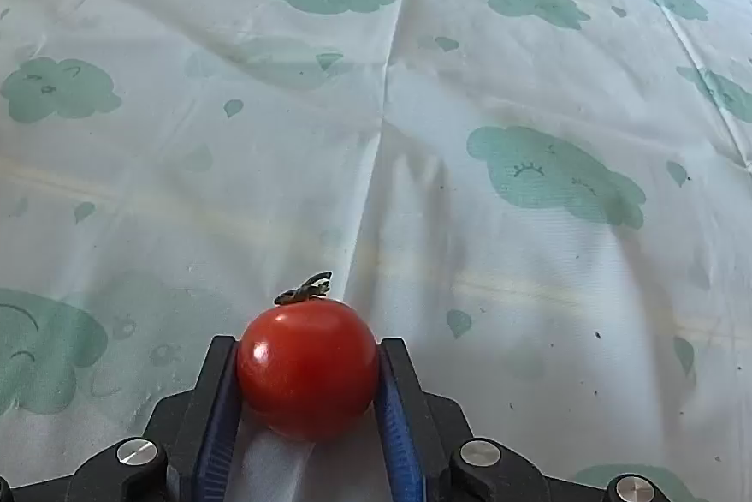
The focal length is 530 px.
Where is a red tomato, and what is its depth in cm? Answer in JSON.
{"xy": [307, 371], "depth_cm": 10.2}
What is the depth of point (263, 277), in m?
0.145
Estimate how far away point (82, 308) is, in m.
0.138
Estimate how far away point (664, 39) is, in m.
0.251
